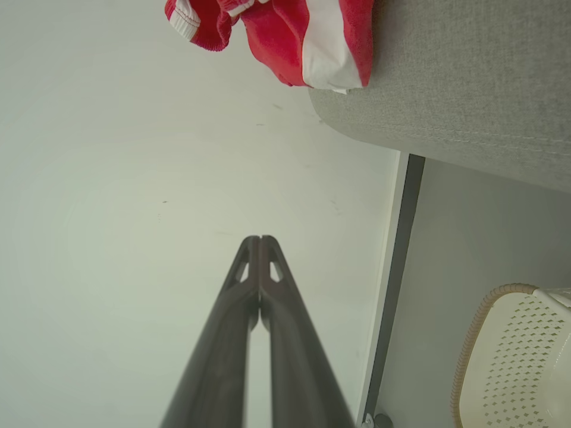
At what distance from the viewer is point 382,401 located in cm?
90.9

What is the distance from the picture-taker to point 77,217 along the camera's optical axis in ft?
1.940

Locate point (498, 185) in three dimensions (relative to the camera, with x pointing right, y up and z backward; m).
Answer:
(0.369, 0.049, -0.514)

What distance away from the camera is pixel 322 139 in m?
0.625

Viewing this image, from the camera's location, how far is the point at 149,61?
52.3cm

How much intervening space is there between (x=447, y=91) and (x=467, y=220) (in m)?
0.487

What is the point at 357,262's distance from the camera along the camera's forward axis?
0.751 metres

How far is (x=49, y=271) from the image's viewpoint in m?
0.619

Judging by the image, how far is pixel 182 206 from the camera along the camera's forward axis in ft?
2.059

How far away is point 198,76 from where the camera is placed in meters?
0.546

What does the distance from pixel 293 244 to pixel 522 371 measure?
47.5 centimetres

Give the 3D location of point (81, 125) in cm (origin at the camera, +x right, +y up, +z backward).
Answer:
(-38.5, 16.8, -53.6)

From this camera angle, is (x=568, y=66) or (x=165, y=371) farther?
(x=165, y=371)

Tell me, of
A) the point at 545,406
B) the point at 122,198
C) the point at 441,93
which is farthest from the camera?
the point at 122,198

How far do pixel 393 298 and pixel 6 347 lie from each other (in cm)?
104.4

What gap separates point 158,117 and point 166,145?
52 millimetres

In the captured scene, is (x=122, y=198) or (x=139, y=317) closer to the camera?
(x=122, y=198)

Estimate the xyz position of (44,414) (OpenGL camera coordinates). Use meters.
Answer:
(-0.737, -0.611, -0.770)

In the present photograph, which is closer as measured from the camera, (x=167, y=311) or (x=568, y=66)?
(x=568, y=66)

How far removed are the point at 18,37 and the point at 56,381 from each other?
0.843 m

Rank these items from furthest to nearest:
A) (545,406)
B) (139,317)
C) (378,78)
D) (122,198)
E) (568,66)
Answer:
(139,317)
(122,198)
(545,406)
(378,78)
(568,66)

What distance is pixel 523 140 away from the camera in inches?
6.04

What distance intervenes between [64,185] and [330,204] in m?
0.565
